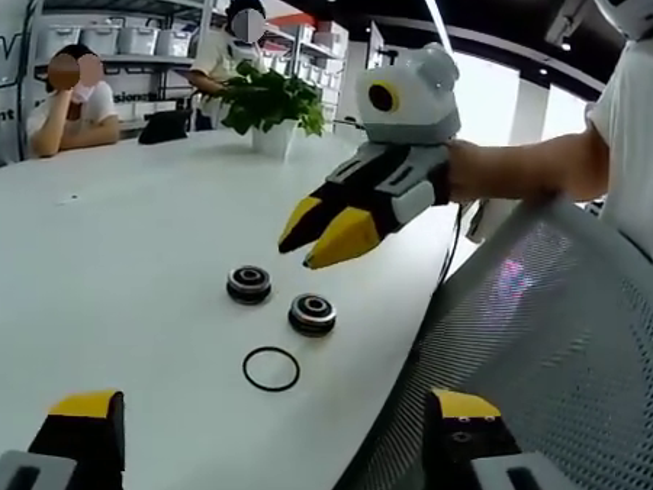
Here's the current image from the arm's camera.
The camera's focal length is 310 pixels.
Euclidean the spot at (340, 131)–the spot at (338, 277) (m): 2.180
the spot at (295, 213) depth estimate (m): 0.228
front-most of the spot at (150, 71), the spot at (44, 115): spot at (44, 115)
